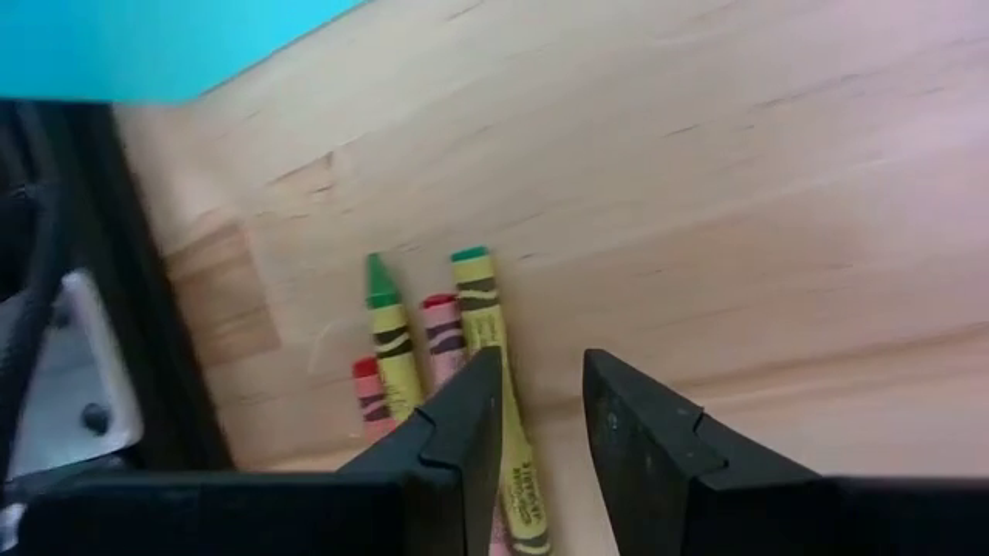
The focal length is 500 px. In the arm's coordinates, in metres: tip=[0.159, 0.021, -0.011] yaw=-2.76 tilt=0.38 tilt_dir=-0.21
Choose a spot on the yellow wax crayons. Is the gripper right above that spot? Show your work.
Yellow wax crayons: pixel (481, 305)
Spot straight below the gripper: (550, 363)
Offset right in the picture ≈ -0.015 m
Offset up in the picture ≈ 0.014 m
Picture right, in the arm's axes = (cos(yaw), sin(yaw)) = (cos(-2.76), sin(-2.76)) = (-0.928, -0.372)
Picture up, in the arm's axes = (-sin(yaw), cos(yaw)) = (0.372, -0.928)
Move = offset right × picture right + offset up × picture up = -0.015 × (-0.928, -0.372) + 0.014 × (0.372, -0.928) = (0.019, -0.007) m
Goal = tip + move = (0.159, 0.021) + (0.019, -0.007) = (0.178, 0.014) m
Length of the move = √(0.019² + (-0.007)²) = 0.02025 m
Lined up (within 0.02 m)? 0.02025 ≥ 0.02, so no
